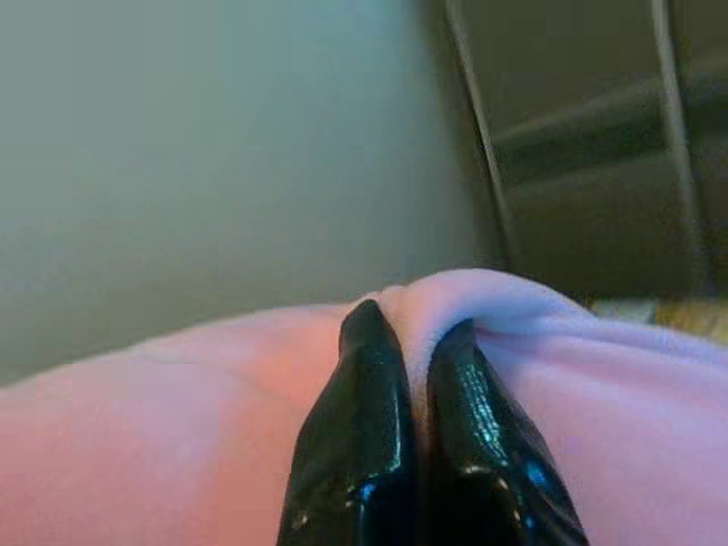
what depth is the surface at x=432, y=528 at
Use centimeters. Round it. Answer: 6
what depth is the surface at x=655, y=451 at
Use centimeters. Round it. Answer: 9
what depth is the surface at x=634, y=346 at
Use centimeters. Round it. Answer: 10
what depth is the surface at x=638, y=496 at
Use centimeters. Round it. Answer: 8
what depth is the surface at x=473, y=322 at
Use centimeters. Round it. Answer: 10
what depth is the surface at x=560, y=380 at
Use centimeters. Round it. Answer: 10
